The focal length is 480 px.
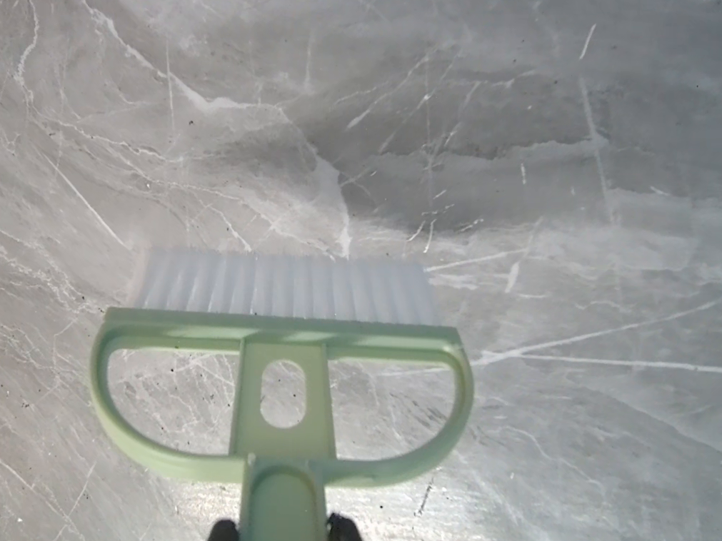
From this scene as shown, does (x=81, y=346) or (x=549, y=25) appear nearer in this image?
(x=549, y=25)

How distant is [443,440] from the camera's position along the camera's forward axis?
123 millimetres

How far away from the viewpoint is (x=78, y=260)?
23.1cm

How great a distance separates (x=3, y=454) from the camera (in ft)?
0.813

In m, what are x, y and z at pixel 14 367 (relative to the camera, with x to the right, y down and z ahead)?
(-0.195, 0.051, 0.242)

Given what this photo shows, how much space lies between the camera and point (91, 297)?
23.1cm

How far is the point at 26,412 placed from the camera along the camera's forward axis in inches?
9.57

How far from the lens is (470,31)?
0.195 m

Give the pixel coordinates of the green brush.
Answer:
(283, 367)

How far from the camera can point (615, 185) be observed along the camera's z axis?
191mm

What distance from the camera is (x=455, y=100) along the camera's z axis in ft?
0.648

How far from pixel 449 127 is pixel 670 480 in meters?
0.146

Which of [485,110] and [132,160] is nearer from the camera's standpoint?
[485,110]

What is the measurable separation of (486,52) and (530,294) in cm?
8.9

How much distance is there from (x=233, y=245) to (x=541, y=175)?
129mm

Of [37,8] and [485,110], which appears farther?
[37,8]

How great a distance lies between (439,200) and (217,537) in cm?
15.0

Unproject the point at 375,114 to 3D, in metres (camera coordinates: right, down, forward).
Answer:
(0.004, -0.061, 0.203)
